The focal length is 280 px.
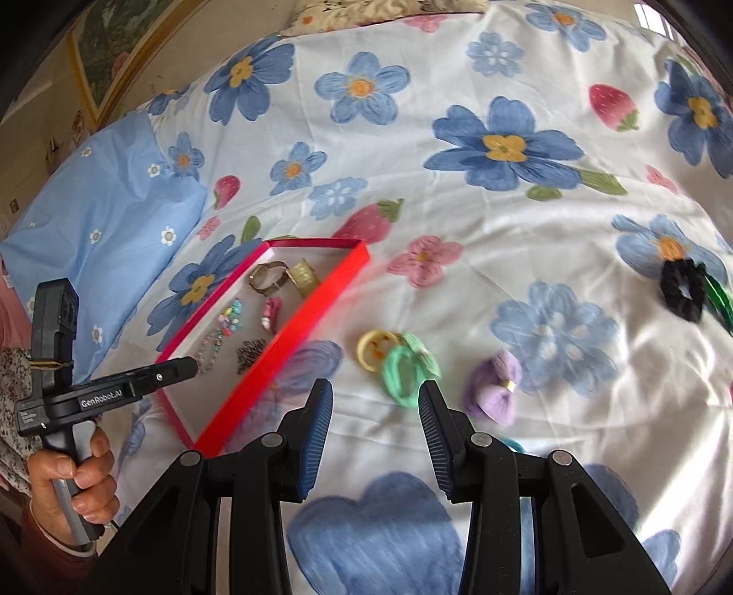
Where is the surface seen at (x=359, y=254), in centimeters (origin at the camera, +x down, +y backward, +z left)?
(-6.6, -31.0, 1.4)

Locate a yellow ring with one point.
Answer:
(374,350)

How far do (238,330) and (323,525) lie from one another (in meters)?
0.262

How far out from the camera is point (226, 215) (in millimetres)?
585

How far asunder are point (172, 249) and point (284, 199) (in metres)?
0.358

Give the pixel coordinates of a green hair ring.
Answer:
[403, 375]

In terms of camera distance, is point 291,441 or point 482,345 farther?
point 482,345

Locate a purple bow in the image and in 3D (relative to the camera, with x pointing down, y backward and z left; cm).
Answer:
(497, 389), at (4.7, -15.5, -7.7)

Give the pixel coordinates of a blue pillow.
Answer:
[92, 220]

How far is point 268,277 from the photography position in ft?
1.274

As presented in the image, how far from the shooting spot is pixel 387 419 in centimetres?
18.1

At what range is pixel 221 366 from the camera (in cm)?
29.1

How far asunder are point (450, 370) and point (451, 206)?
226 millimetres

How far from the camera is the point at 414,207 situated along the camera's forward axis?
358 millimetres

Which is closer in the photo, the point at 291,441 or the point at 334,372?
the point at 291,441

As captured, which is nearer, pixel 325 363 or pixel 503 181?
pixel 325 363

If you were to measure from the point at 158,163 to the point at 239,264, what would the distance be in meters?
0.651

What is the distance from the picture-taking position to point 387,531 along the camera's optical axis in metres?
0.118

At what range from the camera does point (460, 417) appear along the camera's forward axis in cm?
9.6

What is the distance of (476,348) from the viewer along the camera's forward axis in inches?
7.83

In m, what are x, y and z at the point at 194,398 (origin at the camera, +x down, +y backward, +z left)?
(0.100, -0.269, 0.206)
